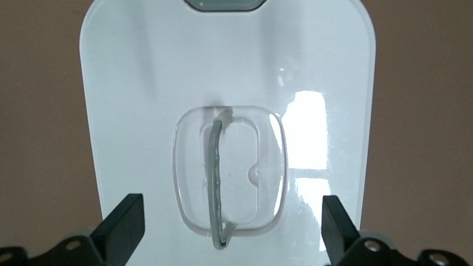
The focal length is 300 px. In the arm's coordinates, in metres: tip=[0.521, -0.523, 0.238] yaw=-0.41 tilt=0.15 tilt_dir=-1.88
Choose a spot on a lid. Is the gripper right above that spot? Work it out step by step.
Lid: pixel (229, 115)
Going straight down, the gripper lands at: (237, 145)
Error right in the image ≈ -0.006 m
Error up in the image ≈ 0.027 m
Image right, in the arm's axes = (cos(yaw), sin(yaw)) = (cos(-0.41), sin(-0.41)) = (0.917, -0.399)
Image up, in the arm's axes = (-sin(yaw), cos(yaw)) = (0.399, 0.917)
Move = error right × image right + error up × image up = -0.006 × (0.917, -0.399) + 0.027 × (0.399, 0.917) = (0.005, 0.027) m
Goal = tip + move = (0.521, -0.523) + (0.005, 0.027) = (0.526, -0.496) m
Length of the move = √(0.005² + 0.027²) = 0.027 m
Lined up (within 0.02 m)? 0.027 ≥ 0.02, so no
